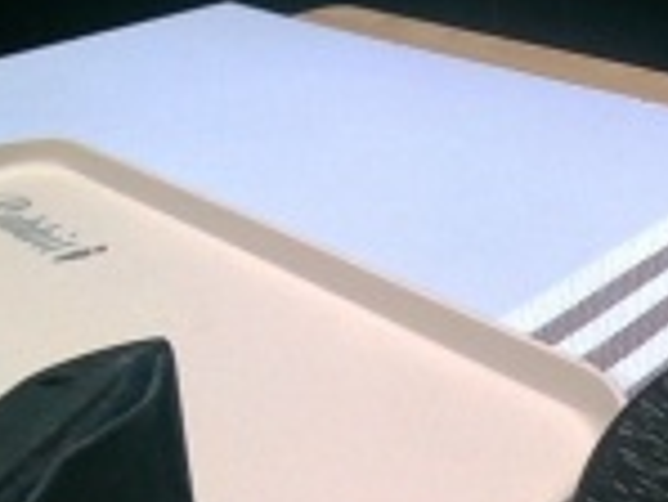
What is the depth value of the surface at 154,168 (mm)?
about 504 millimeters
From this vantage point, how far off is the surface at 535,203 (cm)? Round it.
about 41 centimeters
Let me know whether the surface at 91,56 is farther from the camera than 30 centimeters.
yep
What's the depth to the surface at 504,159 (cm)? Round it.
about 46 centimeters
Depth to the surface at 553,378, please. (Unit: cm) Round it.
about 28 centimeters
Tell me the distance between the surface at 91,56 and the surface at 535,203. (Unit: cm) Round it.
about 38 centimeters
